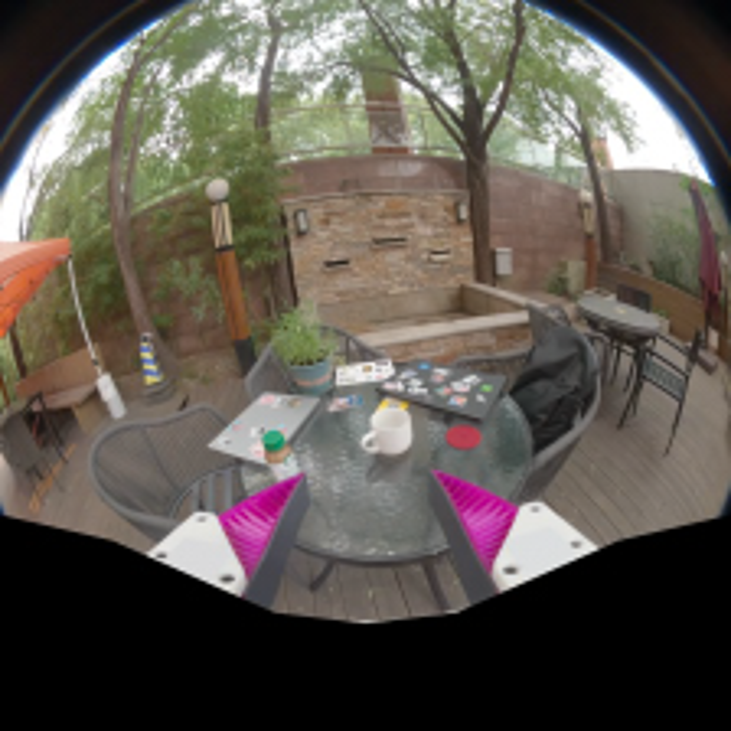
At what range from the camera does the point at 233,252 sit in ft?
8.063

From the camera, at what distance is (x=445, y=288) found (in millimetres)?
4069

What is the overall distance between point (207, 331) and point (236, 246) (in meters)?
1.348

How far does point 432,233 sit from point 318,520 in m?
4.029

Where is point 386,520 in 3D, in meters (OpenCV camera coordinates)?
(0.039, 0.290, 0.474)

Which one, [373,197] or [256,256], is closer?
[256,256]

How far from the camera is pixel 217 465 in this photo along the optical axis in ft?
3.433

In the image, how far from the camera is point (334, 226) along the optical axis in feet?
11.261

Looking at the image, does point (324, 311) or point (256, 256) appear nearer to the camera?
point (256, 256)

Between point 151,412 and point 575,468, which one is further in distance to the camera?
point 151,412

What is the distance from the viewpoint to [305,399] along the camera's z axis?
0.902 meters

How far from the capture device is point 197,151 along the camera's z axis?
207.7cm

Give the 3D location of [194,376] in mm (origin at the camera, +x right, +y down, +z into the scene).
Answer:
(-2118, 157, 3076)

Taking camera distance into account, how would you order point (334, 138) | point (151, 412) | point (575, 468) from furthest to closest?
point (334, 138) > point (151, 412) > point (575, 468)

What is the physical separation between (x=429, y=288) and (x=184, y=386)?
3.562 meters

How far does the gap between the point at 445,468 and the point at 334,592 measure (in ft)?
3.028

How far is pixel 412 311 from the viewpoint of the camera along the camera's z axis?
410.1 cm

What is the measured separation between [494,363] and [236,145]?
3328 millimetres

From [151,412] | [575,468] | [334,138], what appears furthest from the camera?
[334,138]

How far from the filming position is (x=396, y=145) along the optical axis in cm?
325.8

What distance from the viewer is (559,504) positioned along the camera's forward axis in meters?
1.081

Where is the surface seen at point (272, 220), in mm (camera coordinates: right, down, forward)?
(-1023, -1580, 2737)

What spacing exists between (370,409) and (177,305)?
3507 millimetres
